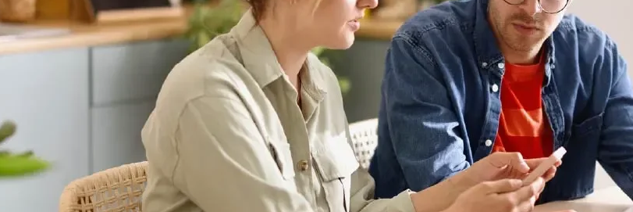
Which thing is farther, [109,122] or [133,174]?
[109,122]

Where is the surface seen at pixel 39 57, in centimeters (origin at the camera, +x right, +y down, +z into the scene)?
(-70, -12, 308)

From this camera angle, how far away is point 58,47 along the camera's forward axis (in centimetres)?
312

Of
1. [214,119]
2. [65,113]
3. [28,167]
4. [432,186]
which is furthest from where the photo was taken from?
[65,113]

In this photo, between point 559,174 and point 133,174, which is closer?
point 133,174

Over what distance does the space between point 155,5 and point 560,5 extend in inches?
75.9

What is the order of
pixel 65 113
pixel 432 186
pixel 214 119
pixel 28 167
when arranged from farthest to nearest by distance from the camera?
pixel 65 113 > pixel 432 186 > pixel 214 119 > pixel 28 167

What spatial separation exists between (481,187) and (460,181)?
0.19m

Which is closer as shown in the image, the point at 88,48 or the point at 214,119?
the point at 214,119

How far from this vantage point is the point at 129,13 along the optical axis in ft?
11.6

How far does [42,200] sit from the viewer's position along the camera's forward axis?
315 cm

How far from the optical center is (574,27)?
2116 millimetres

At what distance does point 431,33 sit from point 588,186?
1.26 ft

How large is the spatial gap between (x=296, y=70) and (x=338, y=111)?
158mm

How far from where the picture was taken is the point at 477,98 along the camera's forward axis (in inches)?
79.3

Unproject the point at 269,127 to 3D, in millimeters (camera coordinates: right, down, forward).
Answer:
(-61, 27, 1592)

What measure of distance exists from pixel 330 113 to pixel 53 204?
154 cm

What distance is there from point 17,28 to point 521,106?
1735 millimetres

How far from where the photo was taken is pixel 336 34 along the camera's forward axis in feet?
5.44

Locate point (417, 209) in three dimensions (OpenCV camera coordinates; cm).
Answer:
(14, 15, 173)

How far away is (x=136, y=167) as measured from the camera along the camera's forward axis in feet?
5.57

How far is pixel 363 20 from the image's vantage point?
140 inches

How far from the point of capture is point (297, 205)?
1.46 metres
